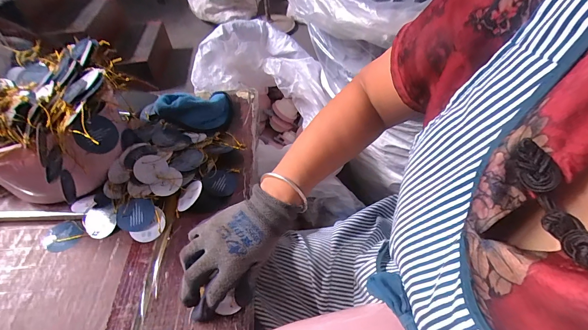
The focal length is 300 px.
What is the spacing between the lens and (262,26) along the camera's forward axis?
791 mm

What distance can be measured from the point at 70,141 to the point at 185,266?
23.0cm

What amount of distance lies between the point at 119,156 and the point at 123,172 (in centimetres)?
3.7

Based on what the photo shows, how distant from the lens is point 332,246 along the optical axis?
1.567 ft

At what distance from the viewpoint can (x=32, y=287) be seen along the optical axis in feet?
1.286

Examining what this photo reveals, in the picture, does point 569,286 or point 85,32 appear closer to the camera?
point 569,286

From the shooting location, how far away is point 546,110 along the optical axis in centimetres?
15.4

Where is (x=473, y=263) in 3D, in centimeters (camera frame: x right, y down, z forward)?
(10.2, 5.6, 17.0)

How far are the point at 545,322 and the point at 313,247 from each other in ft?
1.181

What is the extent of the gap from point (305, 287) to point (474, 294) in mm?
304

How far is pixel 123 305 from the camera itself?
36.9 cm

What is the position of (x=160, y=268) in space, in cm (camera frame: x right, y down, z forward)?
(-18.0, 13.9, 40.3)

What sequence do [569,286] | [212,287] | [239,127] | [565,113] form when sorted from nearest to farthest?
[569,286]
[565,113]
[212,287]
[239,127]

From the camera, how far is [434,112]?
274mm

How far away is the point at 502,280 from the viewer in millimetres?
153

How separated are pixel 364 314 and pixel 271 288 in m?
0.157

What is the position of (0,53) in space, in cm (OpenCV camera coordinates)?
(-46.4, -17.7, 47.2)

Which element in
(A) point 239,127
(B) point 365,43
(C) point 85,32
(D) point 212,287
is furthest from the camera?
(C) point 85,32

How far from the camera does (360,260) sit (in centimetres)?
45.2

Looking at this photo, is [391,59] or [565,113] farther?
[391,59]

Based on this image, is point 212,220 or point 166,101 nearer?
point 212,220

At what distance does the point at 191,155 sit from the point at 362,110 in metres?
0.296

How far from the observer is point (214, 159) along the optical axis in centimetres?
52.9
